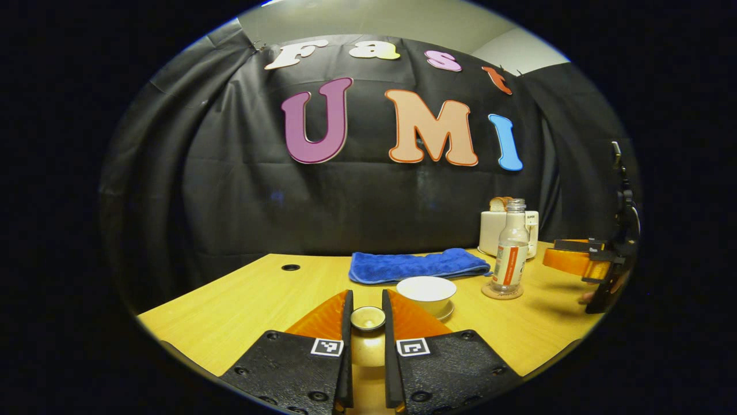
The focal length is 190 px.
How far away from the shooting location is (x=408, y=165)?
0.55 metres

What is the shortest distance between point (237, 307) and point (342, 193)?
1.486ft

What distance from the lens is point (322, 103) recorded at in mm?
496

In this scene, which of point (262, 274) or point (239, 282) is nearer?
point (239, 282)

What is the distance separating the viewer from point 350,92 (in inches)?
20.07

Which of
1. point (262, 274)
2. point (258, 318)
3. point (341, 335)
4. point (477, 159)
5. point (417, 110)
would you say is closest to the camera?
point (341, 335)

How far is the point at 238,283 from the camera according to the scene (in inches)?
12.00

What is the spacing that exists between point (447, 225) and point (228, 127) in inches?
34.84

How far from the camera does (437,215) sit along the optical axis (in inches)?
22.62

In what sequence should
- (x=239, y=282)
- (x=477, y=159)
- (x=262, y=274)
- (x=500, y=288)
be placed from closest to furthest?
1. (x=500, y=288)
2. (x=239, y=282)
3. (x=262, y=274)
4. (x=477, y=159)

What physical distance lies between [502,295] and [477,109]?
28.75 inches

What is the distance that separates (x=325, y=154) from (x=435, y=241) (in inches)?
18.74

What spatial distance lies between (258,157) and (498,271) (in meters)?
0.75

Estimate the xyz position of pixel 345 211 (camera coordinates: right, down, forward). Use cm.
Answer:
(-7.1, 0.1, 57.6)

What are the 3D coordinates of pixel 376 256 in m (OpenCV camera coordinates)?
(0.023, 0.139, 0.485)

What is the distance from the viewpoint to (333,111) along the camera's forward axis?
1.444 feet

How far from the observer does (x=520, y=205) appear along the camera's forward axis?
0.786 feet

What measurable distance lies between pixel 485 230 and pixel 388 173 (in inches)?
15.38

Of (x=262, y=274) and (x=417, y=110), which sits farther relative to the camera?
(x=417, y=110)

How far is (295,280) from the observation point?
371mm

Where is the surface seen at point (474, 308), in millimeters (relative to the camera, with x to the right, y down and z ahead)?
(172, 178, 222)

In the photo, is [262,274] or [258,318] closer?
[258,318]

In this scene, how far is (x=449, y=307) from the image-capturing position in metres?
0.22
